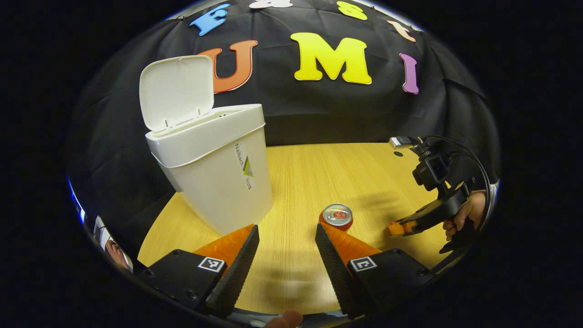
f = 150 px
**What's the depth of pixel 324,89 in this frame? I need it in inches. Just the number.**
19.9

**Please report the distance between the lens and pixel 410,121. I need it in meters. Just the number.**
0.541

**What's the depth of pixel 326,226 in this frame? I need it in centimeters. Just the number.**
13.6

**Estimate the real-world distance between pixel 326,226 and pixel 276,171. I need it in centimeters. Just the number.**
38.7

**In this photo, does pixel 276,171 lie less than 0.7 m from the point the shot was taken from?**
yep

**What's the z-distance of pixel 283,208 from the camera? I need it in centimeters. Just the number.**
36.7

